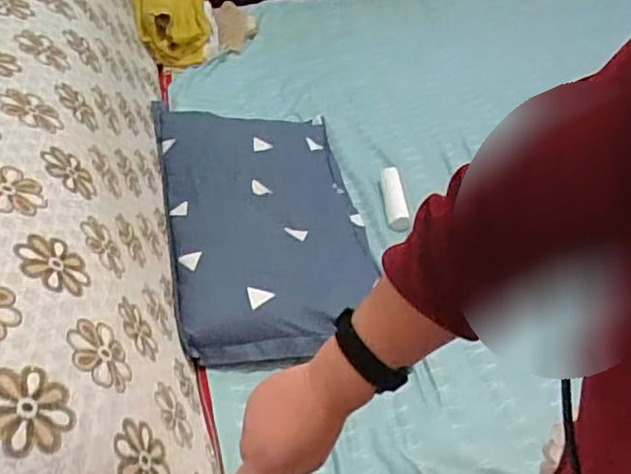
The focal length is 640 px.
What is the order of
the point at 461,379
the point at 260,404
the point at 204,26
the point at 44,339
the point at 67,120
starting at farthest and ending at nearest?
the point at 204,26, the point at 461,379, the point at 67,120, the point at 44,339, the point at 260,404

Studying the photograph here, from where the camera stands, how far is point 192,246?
3.898 feet

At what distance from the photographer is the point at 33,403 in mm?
580

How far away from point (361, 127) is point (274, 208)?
0.491 metres

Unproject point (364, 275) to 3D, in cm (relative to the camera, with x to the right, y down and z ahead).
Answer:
(9.3, 7.2, 121.5)

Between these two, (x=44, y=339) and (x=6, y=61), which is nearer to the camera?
(x=44, y=339)

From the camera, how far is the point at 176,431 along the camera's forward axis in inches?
30.11

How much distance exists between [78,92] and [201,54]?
90.7 cm

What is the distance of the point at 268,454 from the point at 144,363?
283mm

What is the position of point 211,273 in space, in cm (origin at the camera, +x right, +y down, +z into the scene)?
(-18.6, 6.5, 114.7)

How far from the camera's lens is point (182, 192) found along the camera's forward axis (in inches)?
51.28

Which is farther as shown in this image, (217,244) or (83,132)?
(217,244)

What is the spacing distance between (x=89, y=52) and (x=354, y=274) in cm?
65.0

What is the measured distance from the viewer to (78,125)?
99.8 centimetres

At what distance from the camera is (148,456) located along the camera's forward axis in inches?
26.44

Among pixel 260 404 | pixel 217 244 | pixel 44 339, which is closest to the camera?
pixel 260 404

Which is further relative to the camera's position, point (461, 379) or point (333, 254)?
point (333, 254)

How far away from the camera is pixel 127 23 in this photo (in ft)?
5.433

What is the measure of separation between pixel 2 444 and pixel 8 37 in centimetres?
76.4

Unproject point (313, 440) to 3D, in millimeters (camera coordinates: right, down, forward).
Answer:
(-2, 179, 564)

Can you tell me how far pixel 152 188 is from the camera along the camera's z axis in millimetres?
1260

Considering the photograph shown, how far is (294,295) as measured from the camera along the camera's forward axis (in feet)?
3.677

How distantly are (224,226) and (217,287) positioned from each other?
164mm
